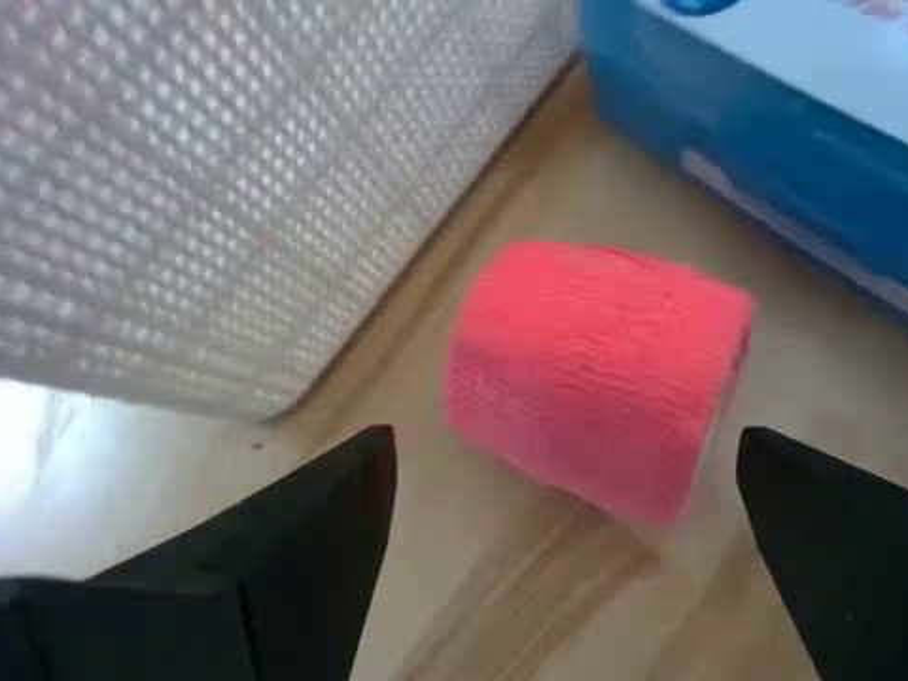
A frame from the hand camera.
To slide the basket at (188, 190) to the horizontal centre of the photo, which way should it move, right or left? Answer: right
For someone behind the camera facing the same way, is the pink block at (594, 375) on their left-hand side? Answer: no
Rotating the image by a full turn, which half holds the first-aid box at (888, 171), left or right? Answer: right
